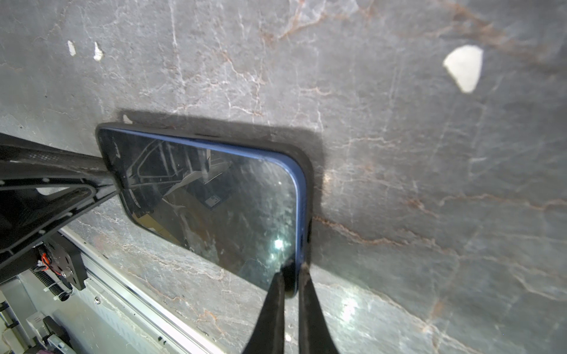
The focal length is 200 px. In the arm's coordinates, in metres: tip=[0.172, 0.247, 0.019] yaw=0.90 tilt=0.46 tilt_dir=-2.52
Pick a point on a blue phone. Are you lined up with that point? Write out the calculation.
Blue phone: pixel (221, 196)
Going straight down, the gripper lands at: (301, 259)
Error right in the picture ≈ -0.037 m
Error up in the picture ≈ 0.036 m
Picture right, in the arm's axes = (cos(yaw), sin(yaw)) = (cos(0.90), sin(0.90)) = (0.622, 0.783)
Picture up, in the arm's axes = (-sin(yaw), cos(yaw)) = (-0.783, 0.622)
Move = error right × picture right + error up × picture up = -0.037 × (0.622, 0.783) + 0.036 × (-0.783, 0.622) = (-0.051, -0.007) m
Target = tip + move = (0.172, 0.247) + (-0.051, -0.007) = (0.121, 0.240) m
Distance to move = √((-0.051)² + (-0.007)²) = 0.051 m
Lined up (within 0.02 m)? 0.051 ≥ 0.02, so no
